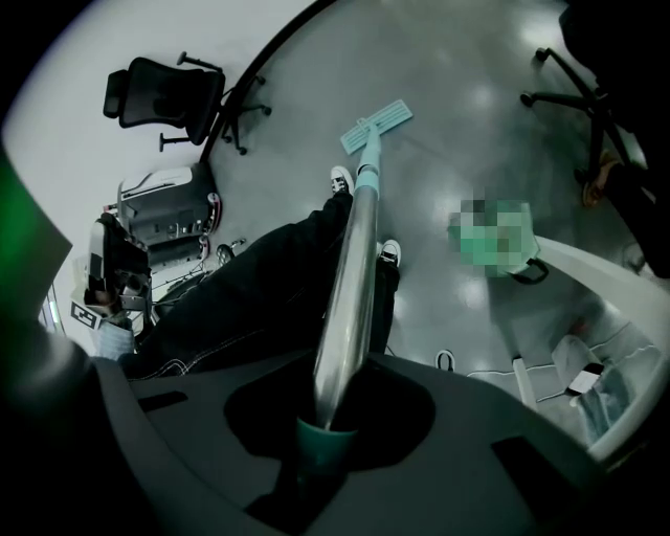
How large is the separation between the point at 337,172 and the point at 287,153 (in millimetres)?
474

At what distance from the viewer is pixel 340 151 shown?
2.392 feet

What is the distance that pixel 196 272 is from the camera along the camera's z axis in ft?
7.157

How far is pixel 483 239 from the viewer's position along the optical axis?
535 millimetres

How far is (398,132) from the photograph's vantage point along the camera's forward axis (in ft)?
1.859

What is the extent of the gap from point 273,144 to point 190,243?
2.004m

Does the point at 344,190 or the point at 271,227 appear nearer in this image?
the point at 344,190

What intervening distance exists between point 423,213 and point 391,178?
0.725 feet

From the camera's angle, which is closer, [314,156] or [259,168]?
[314,156]

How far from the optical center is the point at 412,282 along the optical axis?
0.764m

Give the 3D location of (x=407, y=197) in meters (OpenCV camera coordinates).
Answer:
(0.328, -0.330, 0.655)

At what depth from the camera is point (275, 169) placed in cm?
97.5

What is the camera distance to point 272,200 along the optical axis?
3.547 feet

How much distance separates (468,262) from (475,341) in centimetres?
46.1

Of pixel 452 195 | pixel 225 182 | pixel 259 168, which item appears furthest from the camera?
pixel 225 182

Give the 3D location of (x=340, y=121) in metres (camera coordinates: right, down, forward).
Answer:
(0.024, -0.790, 0.667)

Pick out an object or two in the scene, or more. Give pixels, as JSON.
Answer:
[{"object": "handle", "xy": [350, 273]}]

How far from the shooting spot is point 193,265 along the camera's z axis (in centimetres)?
215.2
